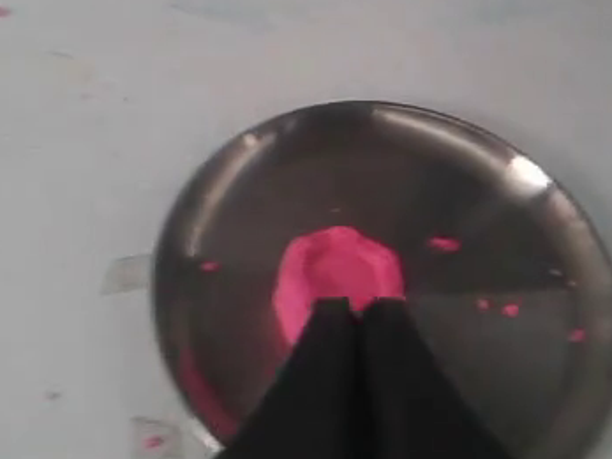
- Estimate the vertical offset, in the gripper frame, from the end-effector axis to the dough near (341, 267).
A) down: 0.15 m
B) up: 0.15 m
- A)
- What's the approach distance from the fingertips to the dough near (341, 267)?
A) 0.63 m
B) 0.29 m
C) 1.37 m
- B)
